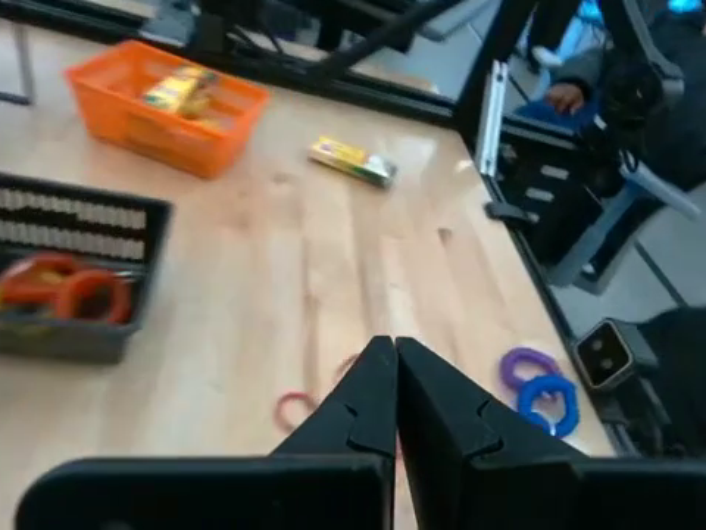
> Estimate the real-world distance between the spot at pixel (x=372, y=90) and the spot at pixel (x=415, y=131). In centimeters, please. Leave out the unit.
9.5
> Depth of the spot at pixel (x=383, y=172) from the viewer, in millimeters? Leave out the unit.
576
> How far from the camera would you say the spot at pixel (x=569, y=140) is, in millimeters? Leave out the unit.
763
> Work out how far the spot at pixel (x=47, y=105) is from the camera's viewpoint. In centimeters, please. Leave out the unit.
49.4
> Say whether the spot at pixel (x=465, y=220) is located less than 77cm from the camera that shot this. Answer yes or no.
Yes.
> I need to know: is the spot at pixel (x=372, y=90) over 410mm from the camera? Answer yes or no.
Yes.
